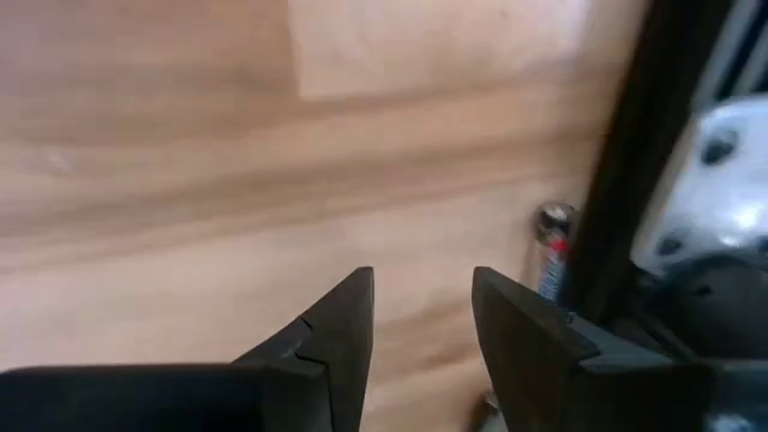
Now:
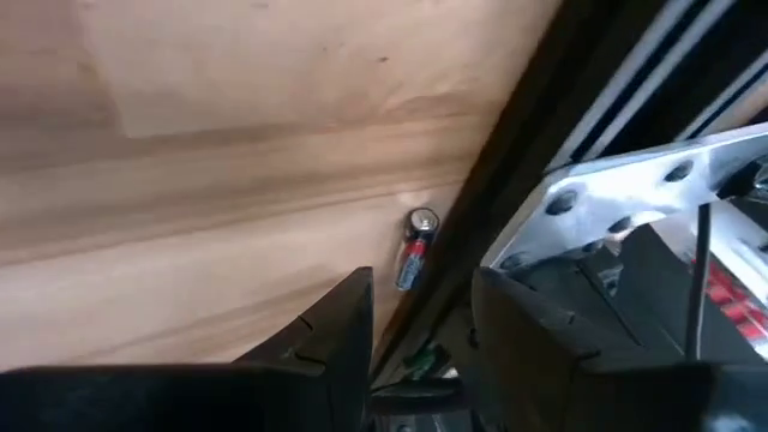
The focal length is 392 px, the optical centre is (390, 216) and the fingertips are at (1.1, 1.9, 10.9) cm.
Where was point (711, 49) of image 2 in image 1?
out of view
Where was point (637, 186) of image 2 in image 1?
out of view
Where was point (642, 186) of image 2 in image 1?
out of view
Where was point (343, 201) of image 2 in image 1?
[478, 181]
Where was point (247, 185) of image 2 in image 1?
[395, 161]
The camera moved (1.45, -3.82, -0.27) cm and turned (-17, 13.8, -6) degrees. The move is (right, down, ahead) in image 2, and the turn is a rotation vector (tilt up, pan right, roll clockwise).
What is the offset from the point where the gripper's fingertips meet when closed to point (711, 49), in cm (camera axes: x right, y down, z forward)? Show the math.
Match in image 1: out of view, so can't triangulate
Estimated depth ≈ 9.9 cm
Right of the camera = (x - centre x) * depth / focal length = (711 - 390) * 9.9 / 392 = 8.1 cm
Down from the camera = (y - centre y) * depth / focal length = (49 - 216) * 9.9 / 392 = -4.2 cm
From the fingertips = (right, down, depth) - fingertips = (8.1, -4.2, 9.9) - (1.1, 1.9, 10.9) = (7.0, -6.1, -1.0) cm
Would the fingertips close on that exact spot? no
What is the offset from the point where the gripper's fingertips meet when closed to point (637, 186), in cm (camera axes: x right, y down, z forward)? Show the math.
Match in image 1: out of view, so can't triangulate
Estimated depth ≈ 12.4 cm
Right of the camera = (x - centre x) * depth / focal length = (637 - 390) * 12.4 / 392 = 7.8 cm
Down from the camera = (y - centre y) * depth / focal length = (186 - 216) * 12.4 / 392 = -0.9 cm
From the fingertips = (right, down, depth) - fingertips = (7.8, -0.9, 12.4) - (1.1, 1.9, 10.9) = (6.7, -2.8, 1.5) cm
Would the fingertips close on that exact spot? no
